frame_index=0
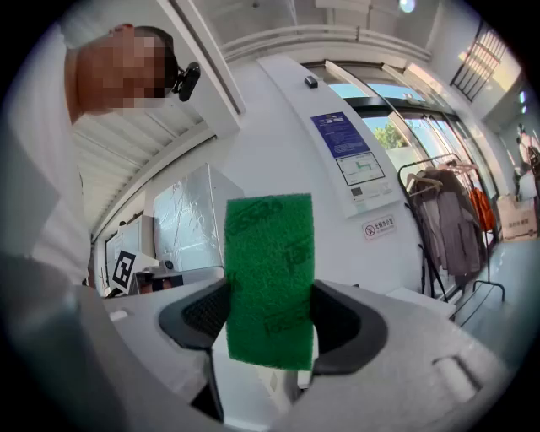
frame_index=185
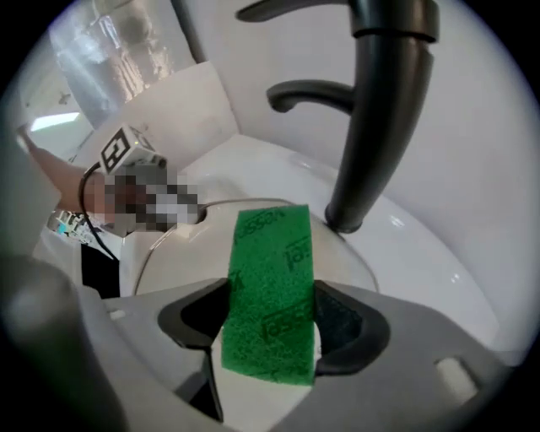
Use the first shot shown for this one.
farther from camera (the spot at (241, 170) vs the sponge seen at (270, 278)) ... The spot at (241, 170).
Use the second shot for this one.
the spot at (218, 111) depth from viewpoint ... 10.9 in.
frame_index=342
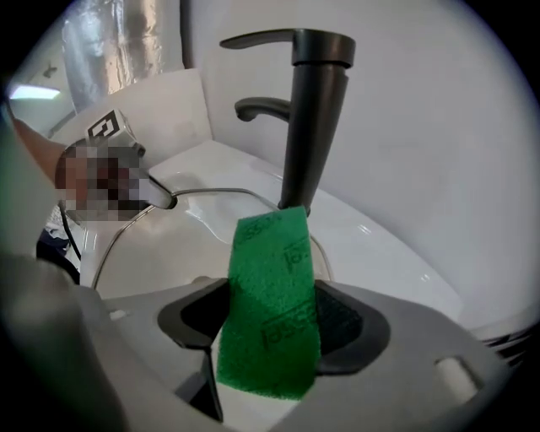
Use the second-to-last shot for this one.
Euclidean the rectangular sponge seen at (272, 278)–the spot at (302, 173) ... 6.3 in.
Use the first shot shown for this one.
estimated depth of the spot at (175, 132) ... 43.0 in.
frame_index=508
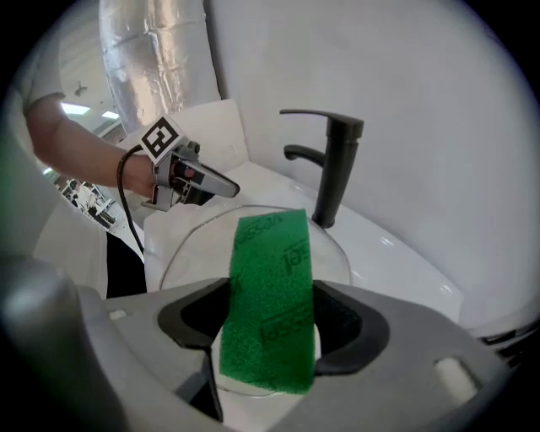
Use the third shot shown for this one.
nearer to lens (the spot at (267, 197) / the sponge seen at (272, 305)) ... The sponge seen at (272, 305).
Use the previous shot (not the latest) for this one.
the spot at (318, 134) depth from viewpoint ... 3.3 in.
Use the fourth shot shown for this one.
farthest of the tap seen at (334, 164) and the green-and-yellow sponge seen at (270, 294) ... The tap.
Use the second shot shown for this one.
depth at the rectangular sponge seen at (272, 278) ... 3.4 in.
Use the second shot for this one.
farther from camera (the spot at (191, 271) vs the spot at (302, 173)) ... The spot at (302, 173).
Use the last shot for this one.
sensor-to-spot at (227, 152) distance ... 16.3 in.
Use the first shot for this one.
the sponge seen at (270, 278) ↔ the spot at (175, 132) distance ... 69.5 in.
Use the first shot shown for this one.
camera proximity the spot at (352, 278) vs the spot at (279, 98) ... The spot at (352, 278).
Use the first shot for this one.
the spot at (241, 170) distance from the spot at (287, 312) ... 40.3 in.
